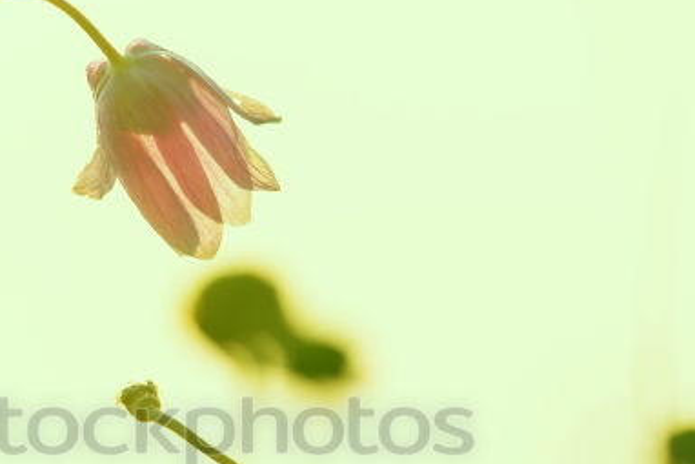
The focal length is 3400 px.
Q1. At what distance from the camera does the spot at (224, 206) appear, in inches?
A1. 15.0 inches

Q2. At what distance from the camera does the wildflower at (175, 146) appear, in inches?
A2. 14.5 inches

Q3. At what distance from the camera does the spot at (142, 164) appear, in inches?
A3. 14.4 inches

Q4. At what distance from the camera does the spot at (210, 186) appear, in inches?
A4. 14.8 inches

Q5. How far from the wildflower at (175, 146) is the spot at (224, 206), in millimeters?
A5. 17 millimeters

